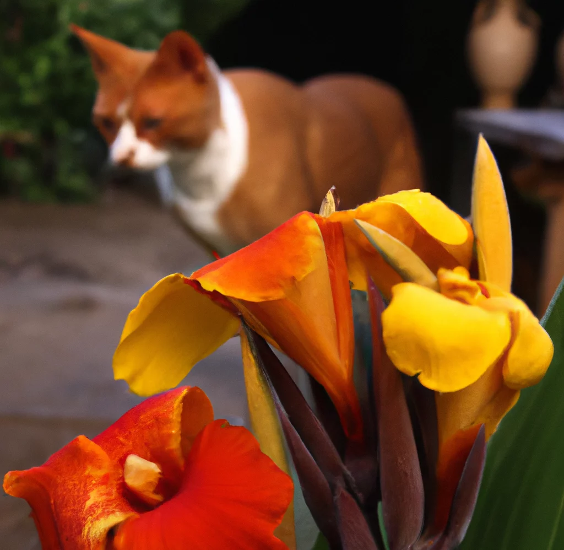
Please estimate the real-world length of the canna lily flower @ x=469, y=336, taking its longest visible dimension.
around 10.8 centimetres
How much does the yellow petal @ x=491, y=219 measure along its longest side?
around 4.8 centimetres
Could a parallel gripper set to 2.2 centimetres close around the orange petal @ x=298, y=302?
no
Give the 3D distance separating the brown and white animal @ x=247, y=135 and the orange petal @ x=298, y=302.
around 77.6 centimetres
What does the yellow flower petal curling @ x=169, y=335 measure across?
around 2.6 centimetres
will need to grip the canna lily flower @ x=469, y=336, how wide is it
around 4.6 centimetres
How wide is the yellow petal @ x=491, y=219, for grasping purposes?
around 1.1 centimetres
